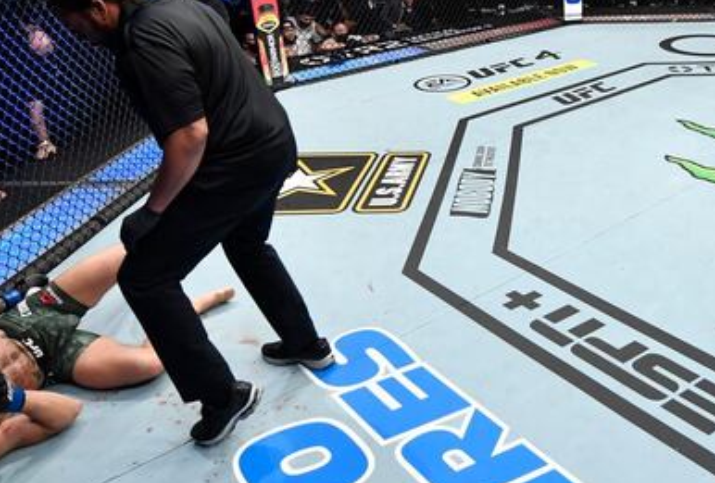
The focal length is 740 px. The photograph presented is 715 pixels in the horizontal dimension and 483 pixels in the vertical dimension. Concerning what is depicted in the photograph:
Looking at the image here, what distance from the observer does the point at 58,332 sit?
2674mm

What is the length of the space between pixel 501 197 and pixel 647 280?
39.2 inches

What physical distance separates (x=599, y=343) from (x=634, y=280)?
17.8 inches

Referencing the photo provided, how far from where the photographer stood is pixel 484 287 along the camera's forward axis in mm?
2911

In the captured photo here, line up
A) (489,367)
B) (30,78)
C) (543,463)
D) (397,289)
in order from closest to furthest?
(543,463)
(489,367)
(397,289)
(30,78)

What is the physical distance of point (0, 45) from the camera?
17.6 feet

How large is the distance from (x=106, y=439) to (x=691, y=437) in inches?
68.1

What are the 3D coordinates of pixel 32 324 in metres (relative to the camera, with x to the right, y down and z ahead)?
(-1.05, 0.26, 2.67)

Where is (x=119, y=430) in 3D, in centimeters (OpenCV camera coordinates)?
(-71, 57, 247)

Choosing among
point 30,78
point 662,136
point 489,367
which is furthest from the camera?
point 30,78

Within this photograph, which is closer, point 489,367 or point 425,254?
point 489,367

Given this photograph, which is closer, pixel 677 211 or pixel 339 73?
pixel 677 211

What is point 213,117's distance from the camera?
2.01m

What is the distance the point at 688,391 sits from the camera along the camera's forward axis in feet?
7.35

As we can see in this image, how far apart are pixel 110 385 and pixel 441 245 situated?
1.40 meters

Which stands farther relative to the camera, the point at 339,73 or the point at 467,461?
the point at 339,73

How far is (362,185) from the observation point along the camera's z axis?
398cm

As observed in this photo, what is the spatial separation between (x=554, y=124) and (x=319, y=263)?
203cm

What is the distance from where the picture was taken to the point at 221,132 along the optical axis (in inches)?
79.6

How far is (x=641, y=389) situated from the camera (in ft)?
7.49

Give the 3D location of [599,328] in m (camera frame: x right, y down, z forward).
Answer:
(0.86, 0.31, 2.58)

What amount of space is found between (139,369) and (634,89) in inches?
152

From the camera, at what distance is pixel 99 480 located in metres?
2.28
